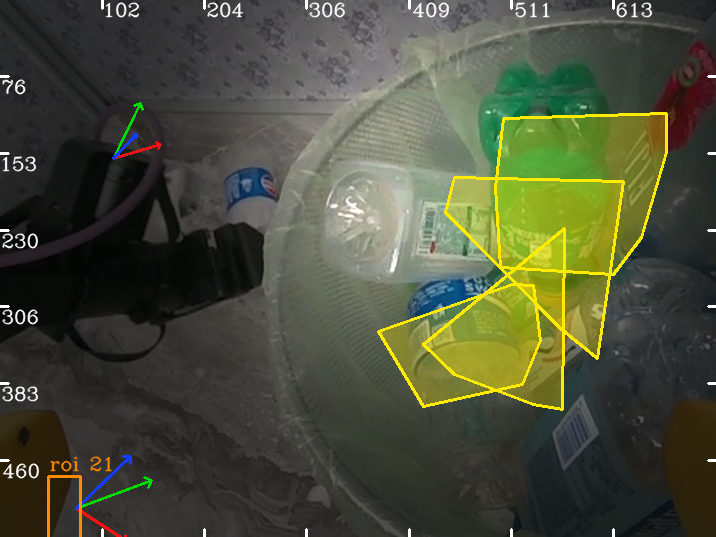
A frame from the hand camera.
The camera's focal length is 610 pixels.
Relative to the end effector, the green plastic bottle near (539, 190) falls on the right.
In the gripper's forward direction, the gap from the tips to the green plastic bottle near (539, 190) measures 20.0cm.
